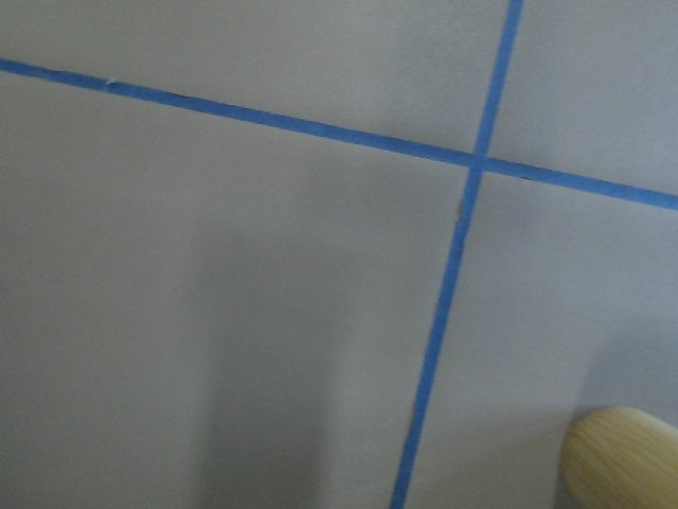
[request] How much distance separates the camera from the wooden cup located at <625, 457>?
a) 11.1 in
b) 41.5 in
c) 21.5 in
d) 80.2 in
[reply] a
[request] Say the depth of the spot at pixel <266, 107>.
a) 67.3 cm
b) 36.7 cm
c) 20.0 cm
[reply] b
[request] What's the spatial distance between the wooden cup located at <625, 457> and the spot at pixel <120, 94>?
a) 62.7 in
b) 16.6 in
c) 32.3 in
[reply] b
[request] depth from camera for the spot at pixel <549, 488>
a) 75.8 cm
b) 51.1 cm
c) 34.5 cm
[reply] c
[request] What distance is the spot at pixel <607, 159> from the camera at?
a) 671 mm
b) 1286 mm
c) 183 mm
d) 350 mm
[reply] d
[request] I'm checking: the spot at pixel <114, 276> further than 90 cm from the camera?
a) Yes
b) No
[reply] b
